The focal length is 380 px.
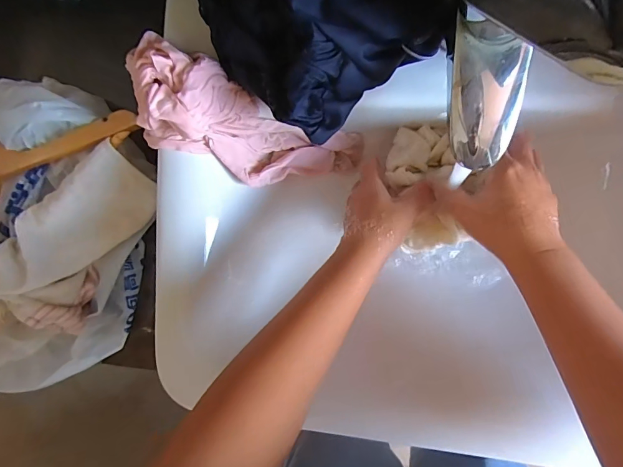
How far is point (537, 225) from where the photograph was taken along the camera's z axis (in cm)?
29.7

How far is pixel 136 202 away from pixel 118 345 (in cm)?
18.9

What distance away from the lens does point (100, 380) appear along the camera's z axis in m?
0.65

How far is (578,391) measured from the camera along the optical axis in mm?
272

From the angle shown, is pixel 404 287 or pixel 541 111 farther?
pixel 404 287

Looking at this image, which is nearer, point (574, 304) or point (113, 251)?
point (574, 304)

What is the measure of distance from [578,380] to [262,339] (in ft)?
0.75

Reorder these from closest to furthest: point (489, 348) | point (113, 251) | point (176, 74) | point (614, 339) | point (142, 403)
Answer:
point (614, 339)
point (176, 74)
point (489, 348)
point (113, 251)
point (142, 403)

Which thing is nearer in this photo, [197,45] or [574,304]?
[574,304]

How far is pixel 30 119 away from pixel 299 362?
0.40 metres

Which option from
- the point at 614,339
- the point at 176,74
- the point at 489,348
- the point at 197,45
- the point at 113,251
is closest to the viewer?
the point at 614,339

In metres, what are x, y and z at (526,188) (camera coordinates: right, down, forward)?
(0.173, -0.037, 0.308)

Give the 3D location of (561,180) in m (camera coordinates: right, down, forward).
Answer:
(0.300, -0.063, 0.459)

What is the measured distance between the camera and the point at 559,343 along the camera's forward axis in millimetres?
278

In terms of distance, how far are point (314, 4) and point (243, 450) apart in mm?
290

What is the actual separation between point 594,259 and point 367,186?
0.30m

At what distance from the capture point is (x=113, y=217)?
0.45 metres

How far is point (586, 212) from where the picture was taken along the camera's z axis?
0.45m

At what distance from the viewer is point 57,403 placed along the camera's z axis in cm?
58.8

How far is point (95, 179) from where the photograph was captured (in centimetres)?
42.8

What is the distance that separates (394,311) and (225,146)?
25.6 centimetres

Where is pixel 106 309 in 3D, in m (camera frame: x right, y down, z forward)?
(-0.253, 0.093, 0.475)

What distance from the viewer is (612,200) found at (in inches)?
16.45
